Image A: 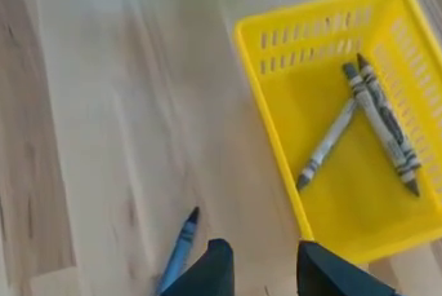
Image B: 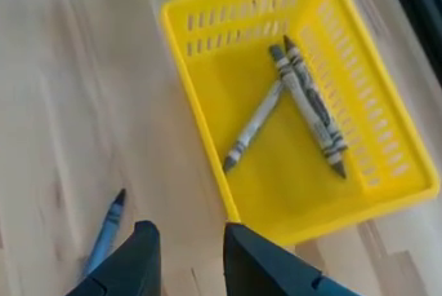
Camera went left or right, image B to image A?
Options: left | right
left
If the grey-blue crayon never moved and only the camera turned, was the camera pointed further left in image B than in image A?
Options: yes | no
no
